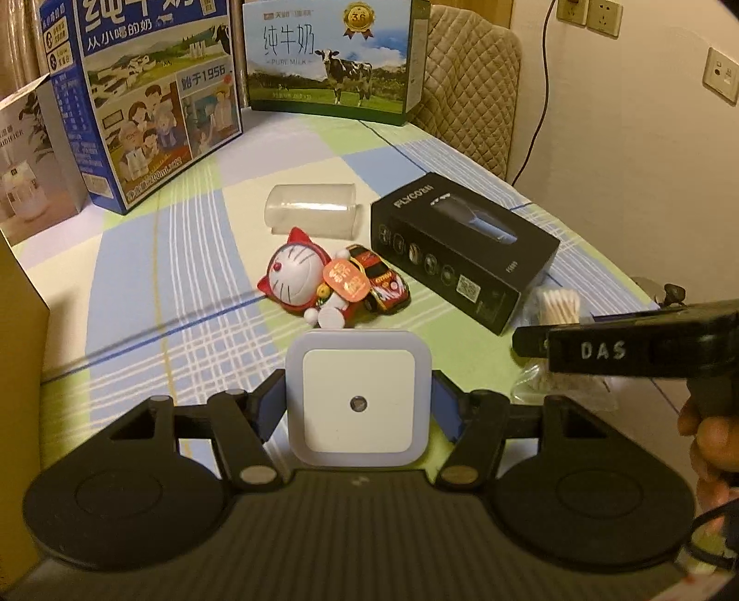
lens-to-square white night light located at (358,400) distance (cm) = 14.0
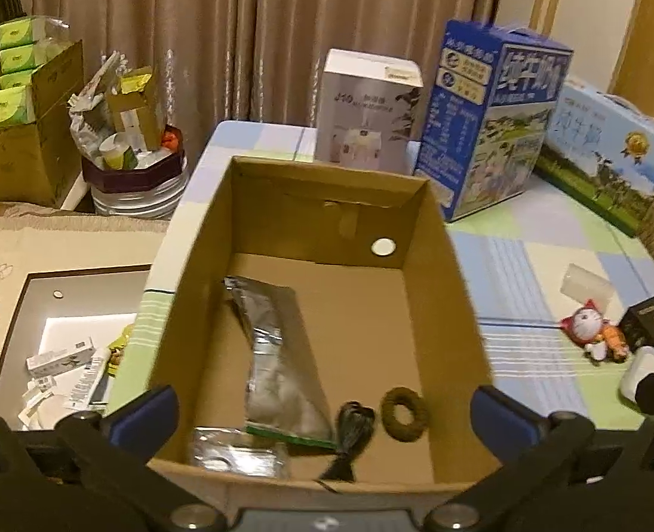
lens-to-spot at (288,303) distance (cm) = 42.3
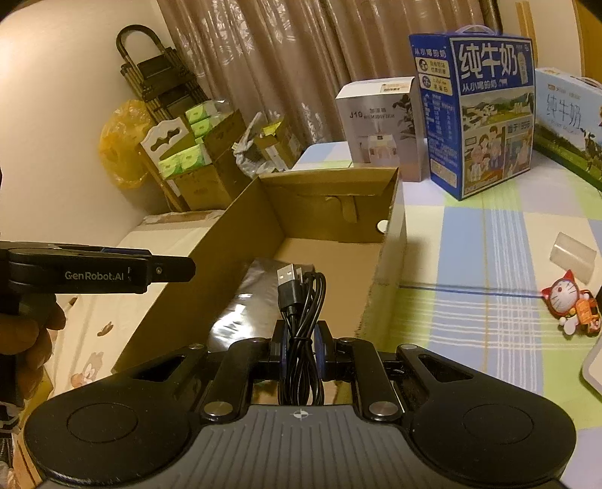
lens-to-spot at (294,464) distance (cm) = 4.1
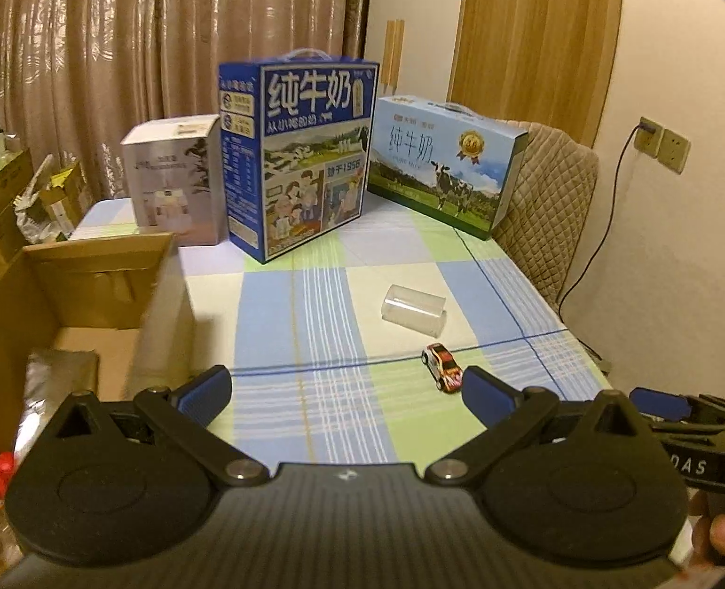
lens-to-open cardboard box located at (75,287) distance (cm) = 30.5
